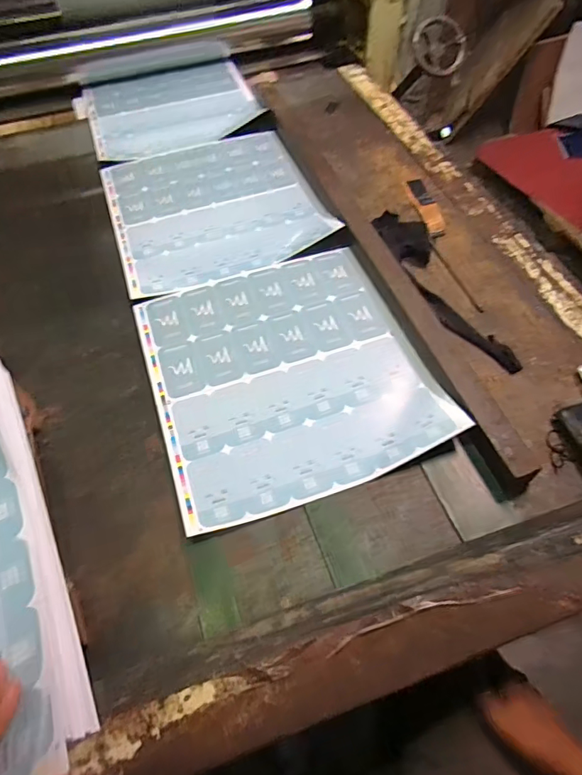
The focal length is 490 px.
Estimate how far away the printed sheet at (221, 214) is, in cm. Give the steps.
Edges: (124, 275), (343, 224)
Real size ~ 40.9 cm
Apparent size = sqrt((343 - 124)**2 + (275 - 224)**2) = 225 px
Depth = focal length * real size / apparent size = 490 * 40.9 / 225 = 89.1 cm
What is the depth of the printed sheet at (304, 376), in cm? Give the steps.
Edges: (177, 500), (471, 419)
Real size ~ 42.1 cm
Apparent size = sqrt((471 - 177)**2 + (500 - 419)**2) = 305 px
Depth = focal length * real size / apparent size = 490 * 42.1 / 305 = 67.6 cm
